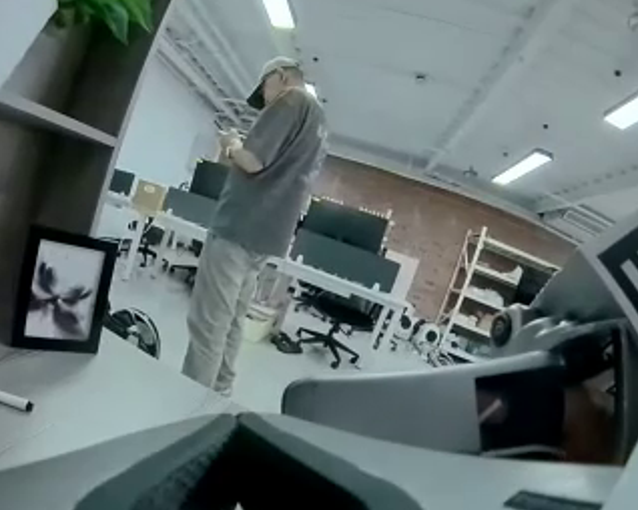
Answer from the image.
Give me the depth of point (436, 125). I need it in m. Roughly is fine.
3.8
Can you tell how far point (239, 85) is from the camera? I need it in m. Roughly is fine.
3.7
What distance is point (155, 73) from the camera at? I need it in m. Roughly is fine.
3.2
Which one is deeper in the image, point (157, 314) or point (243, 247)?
point (157, 314)
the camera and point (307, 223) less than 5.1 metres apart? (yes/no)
Yes
